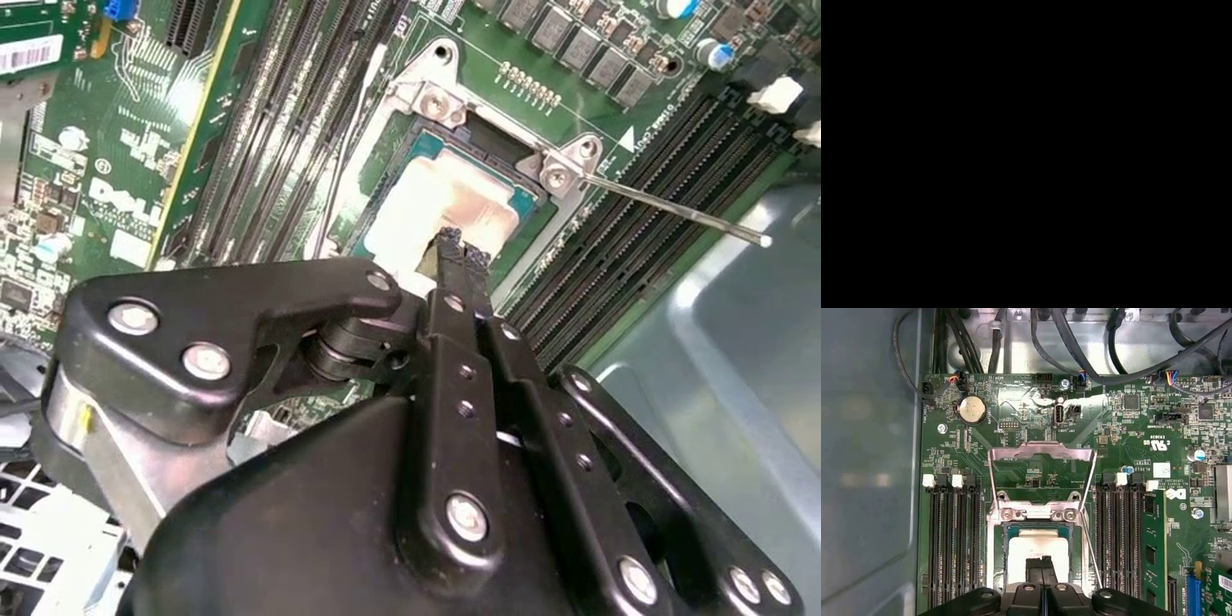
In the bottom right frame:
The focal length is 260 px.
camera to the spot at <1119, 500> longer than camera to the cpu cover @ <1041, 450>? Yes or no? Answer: Yes.
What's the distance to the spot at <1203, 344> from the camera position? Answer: ~183 millimeters.
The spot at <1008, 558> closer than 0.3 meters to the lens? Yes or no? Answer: Yes.
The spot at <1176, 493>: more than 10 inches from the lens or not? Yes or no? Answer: No.
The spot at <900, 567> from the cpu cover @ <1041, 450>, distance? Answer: ~125 millimeters.
